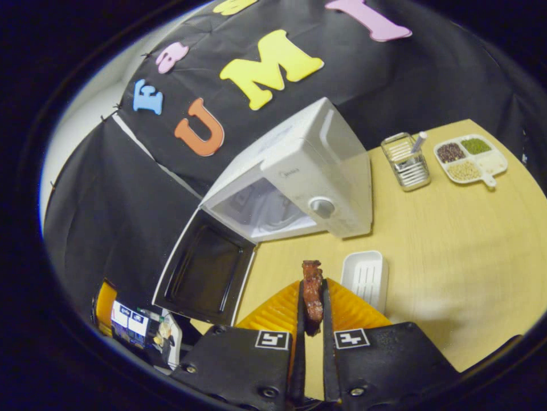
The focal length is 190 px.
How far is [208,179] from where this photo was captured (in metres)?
1.071

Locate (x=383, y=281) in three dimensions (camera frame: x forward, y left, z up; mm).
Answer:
(236, -176, -145)

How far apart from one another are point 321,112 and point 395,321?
45.7cm

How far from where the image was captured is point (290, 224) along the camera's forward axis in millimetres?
526

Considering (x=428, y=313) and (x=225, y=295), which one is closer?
(x=428, y=313)

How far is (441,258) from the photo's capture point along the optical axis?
196mm

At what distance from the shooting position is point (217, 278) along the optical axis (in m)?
0.482

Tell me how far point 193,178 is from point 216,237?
74.2 centimetres

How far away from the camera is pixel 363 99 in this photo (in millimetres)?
465

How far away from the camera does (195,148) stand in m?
0.917

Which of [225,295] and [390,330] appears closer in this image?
[390,330]

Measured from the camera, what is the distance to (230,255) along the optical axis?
540 mm

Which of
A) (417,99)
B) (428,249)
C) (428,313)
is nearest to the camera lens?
(428,313)

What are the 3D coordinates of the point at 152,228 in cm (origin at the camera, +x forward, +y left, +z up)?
(84.1, 68.6, -13.5)

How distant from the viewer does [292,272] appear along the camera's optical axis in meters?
0.444

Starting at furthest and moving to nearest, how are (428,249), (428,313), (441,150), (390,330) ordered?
1. (441,150)
2. (428,249)
3. (428,313)
4. (390,330)

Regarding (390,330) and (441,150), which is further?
(441,150)

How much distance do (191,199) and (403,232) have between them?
1153mm

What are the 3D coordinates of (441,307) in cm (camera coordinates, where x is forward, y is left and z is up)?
(13.9, -24.8, -18.2)

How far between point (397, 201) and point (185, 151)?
1073mm

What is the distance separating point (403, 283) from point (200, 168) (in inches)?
44.00

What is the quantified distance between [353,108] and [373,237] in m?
0.506

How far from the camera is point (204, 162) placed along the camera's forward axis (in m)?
0.979
